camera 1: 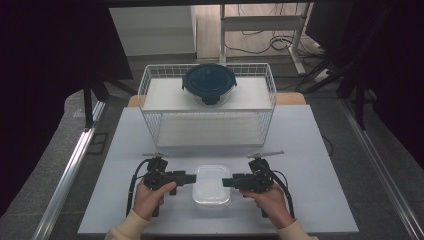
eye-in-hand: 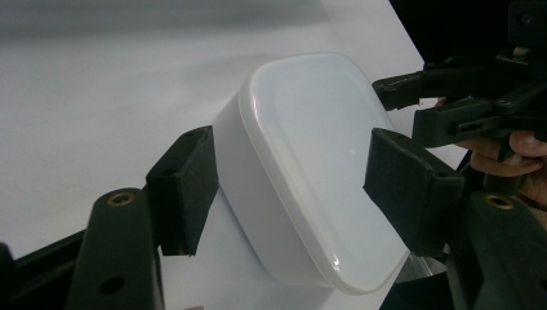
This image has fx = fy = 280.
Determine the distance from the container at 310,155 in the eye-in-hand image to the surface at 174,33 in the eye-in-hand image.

Roughly 0.132 m.

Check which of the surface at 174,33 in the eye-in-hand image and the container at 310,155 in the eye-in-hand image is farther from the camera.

It's the surface at 174,33 in the eye-in-hand image.

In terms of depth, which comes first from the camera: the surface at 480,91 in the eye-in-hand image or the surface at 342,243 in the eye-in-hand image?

Going with the surface at 342,243 in the eye-in-hand image.

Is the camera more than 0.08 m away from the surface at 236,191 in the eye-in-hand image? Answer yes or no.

yes

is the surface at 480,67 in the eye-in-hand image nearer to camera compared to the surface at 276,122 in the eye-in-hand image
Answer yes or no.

no

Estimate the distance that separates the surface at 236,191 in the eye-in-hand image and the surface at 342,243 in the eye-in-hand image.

Just about 0.063 m.

